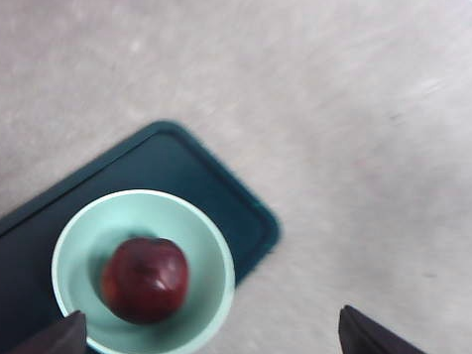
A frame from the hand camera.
How far off is the plum from the hand's fingertips? -> 7.4 inches, roughly.
